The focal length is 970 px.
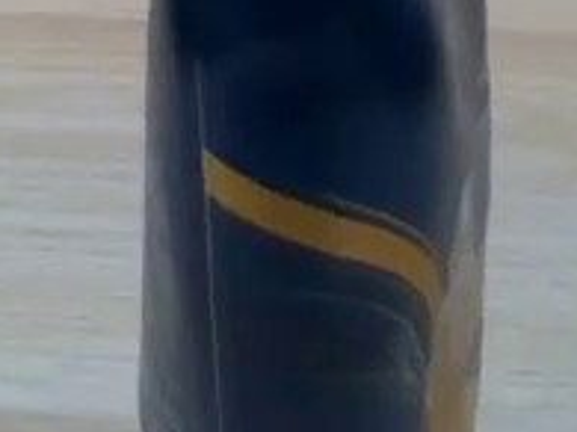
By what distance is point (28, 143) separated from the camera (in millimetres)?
258

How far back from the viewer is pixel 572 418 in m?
0.212

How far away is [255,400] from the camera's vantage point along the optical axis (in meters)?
0.132

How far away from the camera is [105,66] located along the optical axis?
281 mm

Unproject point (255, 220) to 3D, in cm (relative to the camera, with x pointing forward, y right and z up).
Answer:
(11.2, -0.4, 0.0)

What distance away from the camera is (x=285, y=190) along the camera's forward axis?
10.9cm

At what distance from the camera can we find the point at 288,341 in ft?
0.407

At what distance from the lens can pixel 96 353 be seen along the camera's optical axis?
214 millimetres

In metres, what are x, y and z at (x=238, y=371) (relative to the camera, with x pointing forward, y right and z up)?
(0.129, -0.007, -0.020)

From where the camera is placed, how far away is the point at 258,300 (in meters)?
0.120

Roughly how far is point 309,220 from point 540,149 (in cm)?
16.7

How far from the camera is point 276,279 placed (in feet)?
0.386

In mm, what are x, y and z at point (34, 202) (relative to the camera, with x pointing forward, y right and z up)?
(244, -66, 3)
